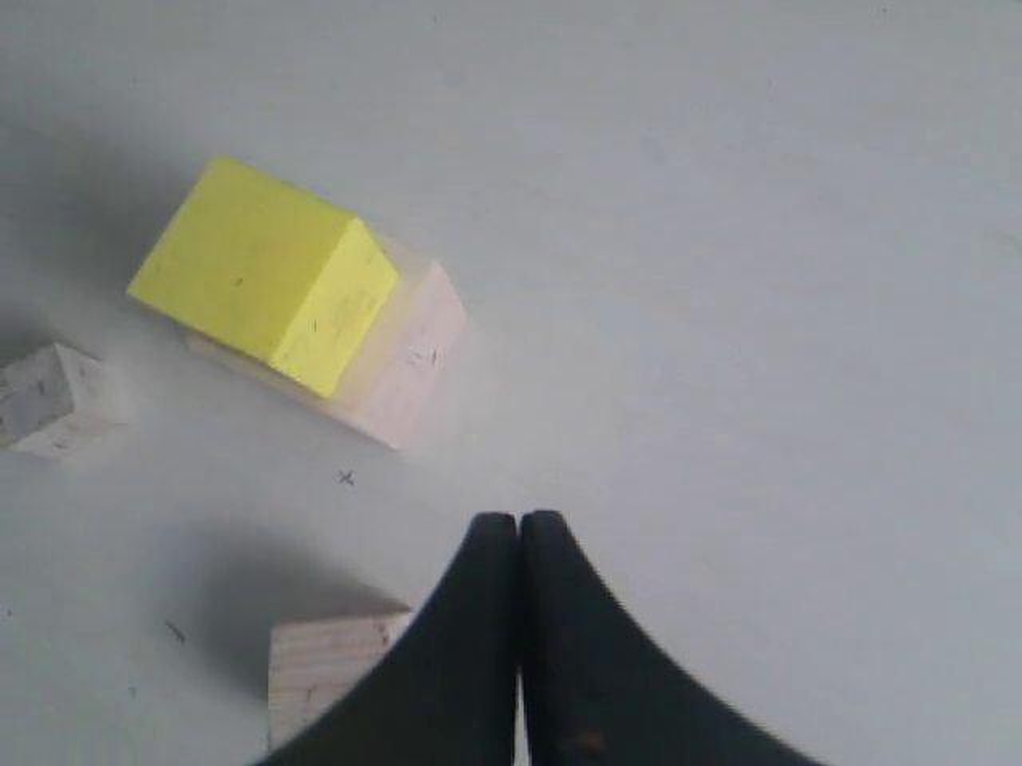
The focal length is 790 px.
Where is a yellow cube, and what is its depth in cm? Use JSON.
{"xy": [264, 267], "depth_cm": 26.9}
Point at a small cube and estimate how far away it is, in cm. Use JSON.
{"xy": [61, 399], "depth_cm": 37.6}
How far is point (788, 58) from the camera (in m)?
0.426
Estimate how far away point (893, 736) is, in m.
0.326
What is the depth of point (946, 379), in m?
0.366
